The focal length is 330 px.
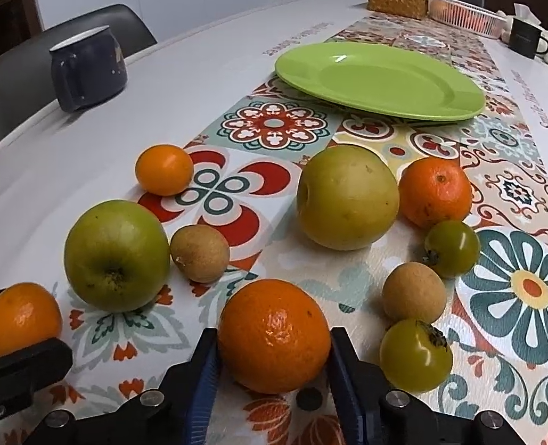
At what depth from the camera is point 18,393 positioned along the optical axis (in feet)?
0.222

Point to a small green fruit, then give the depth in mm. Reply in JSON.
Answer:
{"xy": [416, 354], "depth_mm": 100}

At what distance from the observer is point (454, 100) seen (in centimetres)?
27.0

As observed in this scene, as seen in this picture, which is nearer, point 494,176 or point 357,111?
point 494,176

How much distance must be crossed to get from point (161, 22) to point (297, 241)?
1.244 metres

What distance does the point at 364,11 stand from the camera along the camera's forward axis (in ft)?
2.358

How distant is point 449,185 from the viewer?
150mm

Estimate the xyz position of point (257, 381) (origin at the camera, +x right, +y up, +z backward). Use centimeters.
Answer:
(-0.5, -5.1, -9.7)

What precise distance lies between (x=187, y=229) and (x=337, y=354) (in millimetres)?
84

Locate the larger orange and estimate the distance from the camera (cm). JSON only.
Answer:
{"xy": [275, 335], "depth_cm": 9.5}

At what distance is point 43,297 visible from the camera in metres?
0.096

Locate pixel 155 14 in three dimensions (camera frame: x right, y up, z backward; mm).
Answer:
(-437, 787, -989)

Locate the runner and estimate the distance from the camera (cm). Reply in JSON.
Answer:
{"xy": [525, 287], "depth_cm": 13.9}

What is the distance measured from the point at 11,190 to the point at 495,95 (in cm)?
55.0

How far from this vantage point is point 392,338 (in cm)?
10.9

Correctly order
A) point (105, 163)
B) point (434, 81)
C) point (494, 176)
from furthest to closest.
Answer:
point (434, 81)
point (105, 163)
point (494, 176)

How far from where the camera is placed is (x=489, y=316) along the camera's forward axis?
0.428 feet

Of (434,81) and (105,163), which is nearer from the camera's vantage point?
(105,163)

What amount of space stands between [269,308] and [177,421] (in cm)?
4.5

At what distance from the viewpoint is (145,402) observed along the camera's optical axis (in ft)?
0.233
